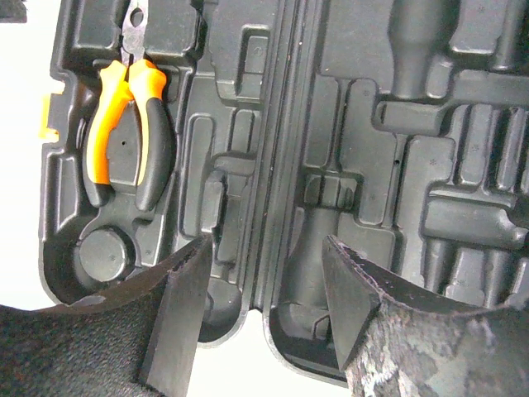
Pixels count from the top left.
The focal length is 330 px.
- Turning the photo 90 degrees so its right edge becomes the bottom, would the handle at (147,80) be below or above the gripper?
- above
- Which way should the handle slide to get farther from the centre of the photo, left or right?
- left
